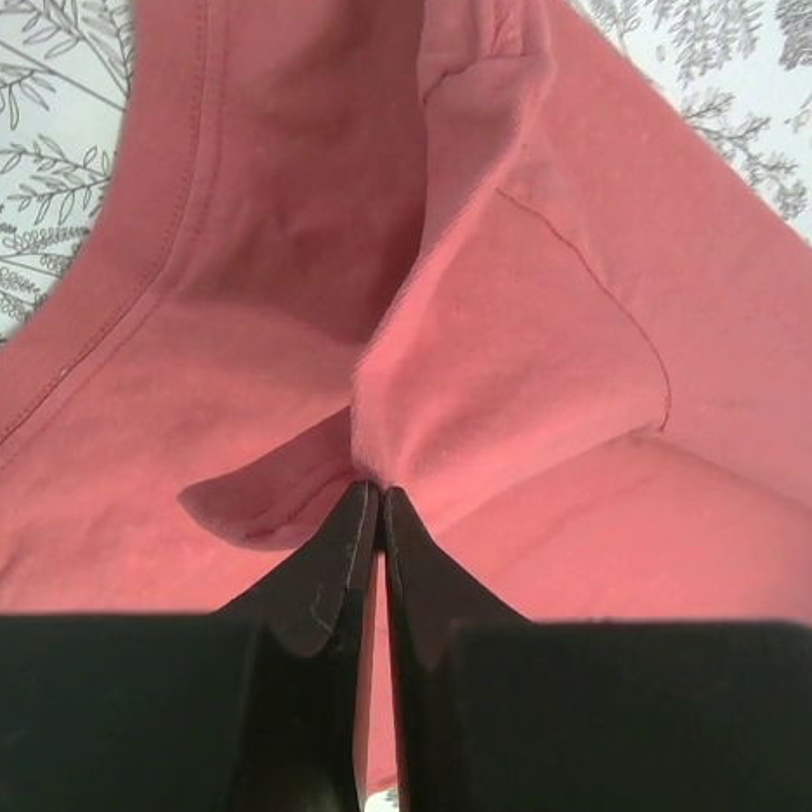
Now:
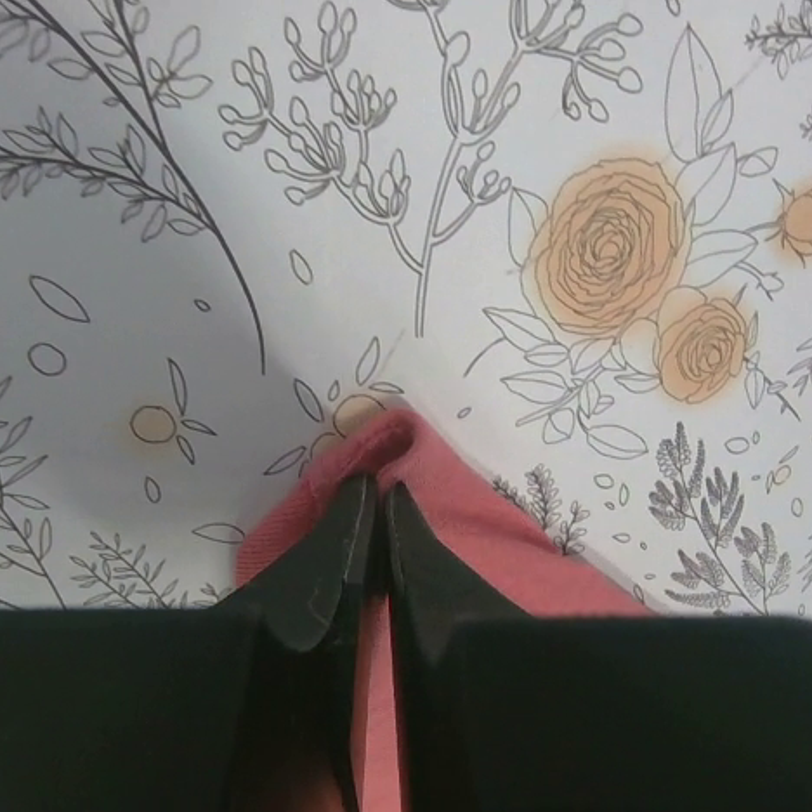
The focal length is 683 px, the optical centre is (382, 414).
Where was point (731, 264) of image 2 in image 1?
out of view
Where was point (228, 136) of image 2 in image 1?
out of view
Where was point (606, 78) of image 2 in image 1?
out of view
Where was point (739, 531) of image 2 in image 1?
out of view
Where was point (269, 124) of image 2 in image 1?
out of view
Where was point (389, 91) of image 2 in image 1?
out of view
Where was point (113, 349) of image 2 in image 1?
out of view
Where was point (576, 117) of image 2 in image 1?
out of view
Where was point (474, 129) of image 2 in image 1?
out of view
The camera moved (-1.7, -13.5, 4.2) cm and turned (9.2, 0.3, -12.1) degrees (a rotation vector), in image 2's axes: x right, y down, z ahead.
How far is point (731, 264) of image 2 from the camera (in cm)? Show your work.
In image 1: out of view, so can't triangulate
Estimated depth ~ 15.9 cm
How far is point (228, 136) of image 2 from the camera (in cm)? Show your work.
In image 1: out of view, so can't triangulate
Estimated depth ~ 11.5 cm
